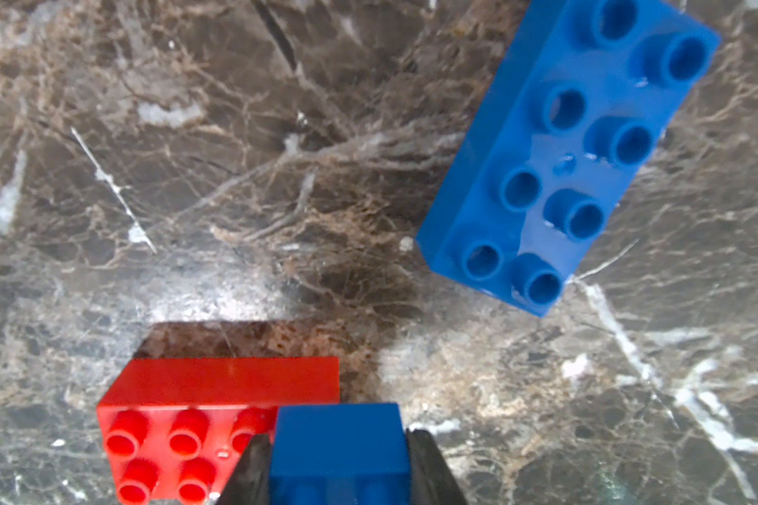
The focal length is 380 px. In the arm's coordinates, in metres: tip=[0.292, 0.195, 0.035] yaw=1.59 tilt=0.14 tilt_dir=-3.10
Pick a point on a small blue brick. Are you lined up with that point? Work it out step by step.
Small blue brick: pixel (339, 438)
Spot straight below the gripper: (343, 454)
Offset right in the image ≈ -0.001 m
Offset up in the image ≈ 0.009 m
Image right, in the arm's axes = (cos(yaw), sin(yaw)) = (cos(1.59), sin(1.59)) = (-0.019, 1.000)
Image up, in the arm's axes = (-sin(yaw), cos(yaw)) = (-1.000, -0.019)
Move = offset right · image right + offset up · image up = -0.001 · (-0.019, 1.000) + 0.009 · (-1.000, -0.019) = (-0.009, -0.001) m
Target = tip + move = (0.292, 0.195) + (-0.009, -0.001) = (0.283, 0.194) m
Distance to move = √((-0.009)² + (-0.001)²) = 0.009 m
Lined up (within 0.02 m)? 0.009 < 0.02, so yes
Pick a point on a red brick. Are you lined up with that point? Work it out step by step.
Red brick: pixel (208, 394)
Spot straight below the gripper: (343, 454)
Offset right in the image ≈ -0.037 m
Offset up in the image ≈ 0.007 m
Image right, in the arm's axes = (cos(yaw), sin(yaw)) = (cos(1.59), sin(1.59)) = (-0.019, 1.000)
Image up, in the arm's axes = (-sin(yaw), cos(yaw)) = (-1.000, -0.019)
Move = offset right · image right + offset up · image up = -0.037 · (-0.019, 1.000) + 0.007 · (-1.000, -0.019) = (-0.006, -0.037) m
Target = tip + move = (0.292, 0.195) + (-0.006, -0.037) = (0.286, 0.158) m
Distance to move = √((-0.006)² + (-0.037)²) = 0.037 m
Lined up (within 0.02 m)? 0.037 ≥ 0.02, so no
